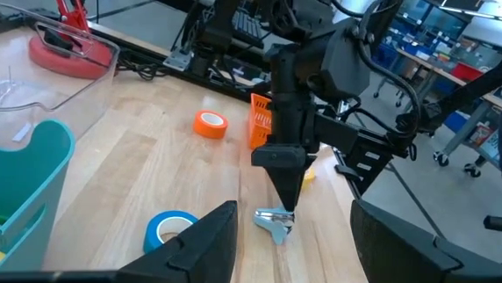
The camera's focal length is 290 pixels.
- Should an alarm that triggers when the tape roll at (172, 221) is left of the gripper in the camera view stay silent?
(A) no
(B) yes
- (A)
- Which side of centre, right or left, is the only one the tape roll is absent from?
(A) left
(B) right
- (B)
